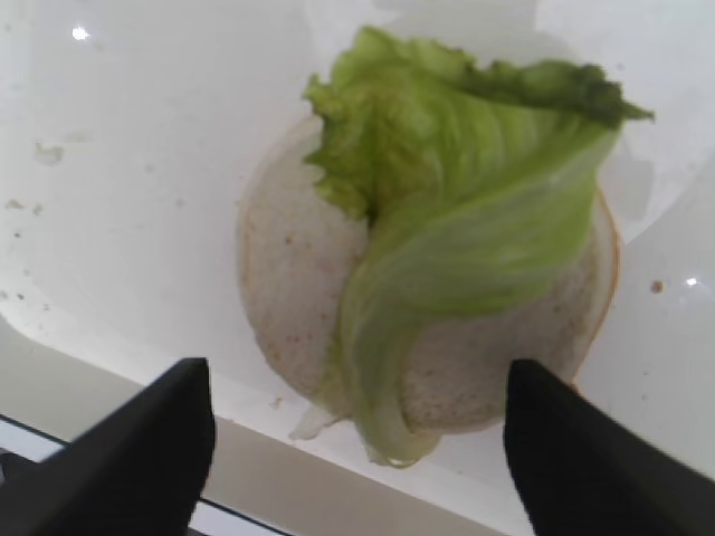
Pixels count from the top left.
<question>camera to pixel (565, 304) distance pls</question>
<answer>5.0 inches</answer>
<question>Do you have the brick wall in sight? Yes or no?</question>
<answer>no</answer>
<question>Looking at this photo, what's the depth of pixel (365, 165)?</question>
<answer>4.7 inches</answer>
<question>Point to the light green lettuce, then give the depth in inches.</question>
<answer>(469, 223), 4.0 inches</answer>
